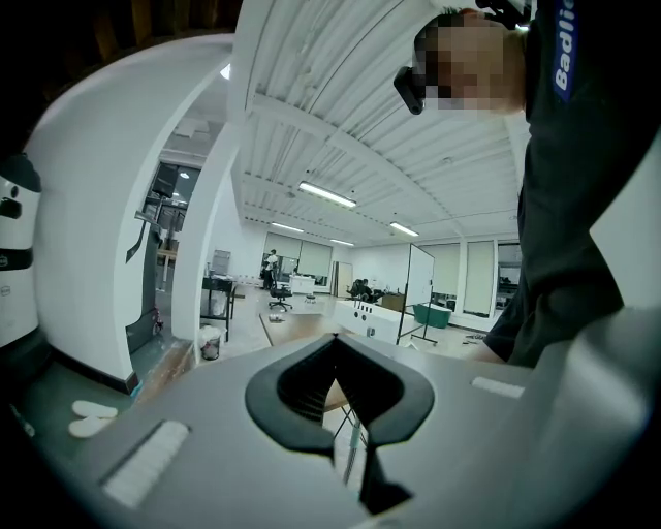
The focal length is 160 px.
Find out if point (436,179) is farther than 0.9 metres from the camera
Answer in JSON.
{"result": true}
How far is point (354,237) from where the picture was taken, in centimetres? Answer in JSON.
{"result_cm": 569.9}
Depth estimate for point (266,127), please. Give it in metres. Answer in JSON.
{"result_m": 1.623}
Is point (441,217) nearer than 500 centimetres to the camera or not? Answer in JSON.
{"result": true}
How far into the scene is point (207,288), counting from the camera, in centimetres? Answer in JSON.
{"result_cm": 163.4}
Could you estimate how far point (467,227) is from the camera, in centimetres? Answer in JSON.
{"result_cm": 350.9}
